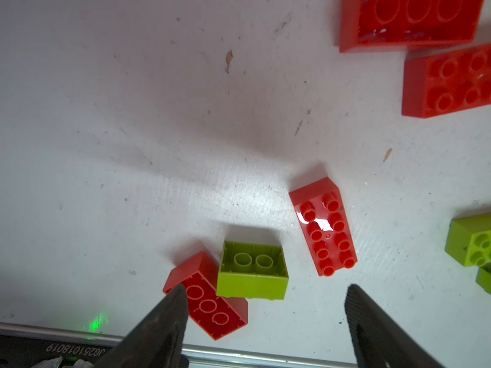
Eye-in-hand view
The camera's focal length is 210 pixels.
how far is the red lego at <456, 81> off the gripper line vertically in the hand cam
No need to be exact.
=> It's 8cm up.
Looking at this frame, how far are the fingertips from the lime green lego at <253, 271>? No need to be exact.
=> Estimated at 6cm.
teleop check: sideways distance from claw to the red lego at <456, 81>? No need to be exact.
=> Best guess: 11cm to the right.
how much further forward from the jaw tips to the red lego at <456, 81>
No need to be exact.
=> Around 7cm forward.
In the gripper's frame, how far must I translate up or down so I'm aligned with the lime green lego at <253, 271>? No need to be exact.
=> Shift 4cm down.
